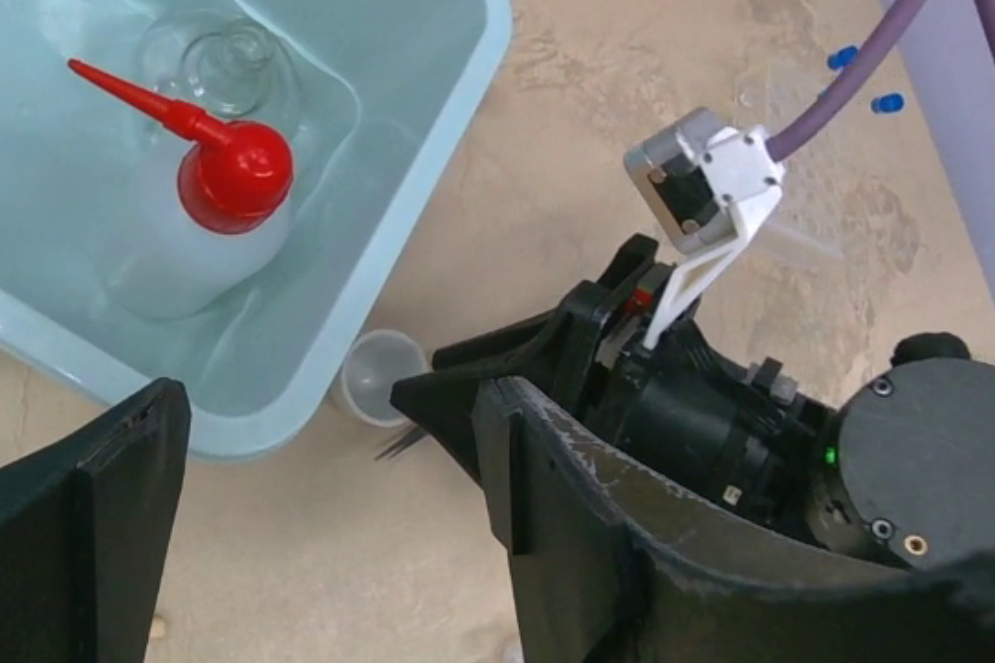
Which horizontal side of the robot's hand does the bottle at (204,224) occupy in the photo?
left

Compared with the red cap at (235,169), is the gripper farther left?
No.

